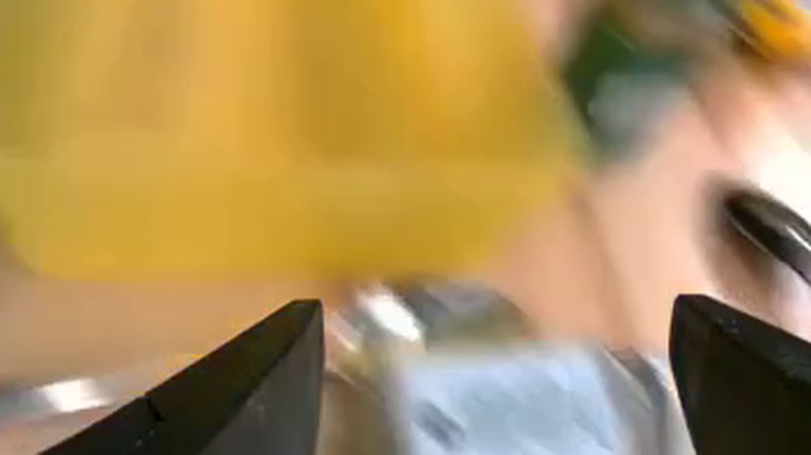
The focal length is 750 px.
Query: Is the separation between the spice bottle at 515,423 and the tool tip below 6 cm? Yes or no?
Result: no
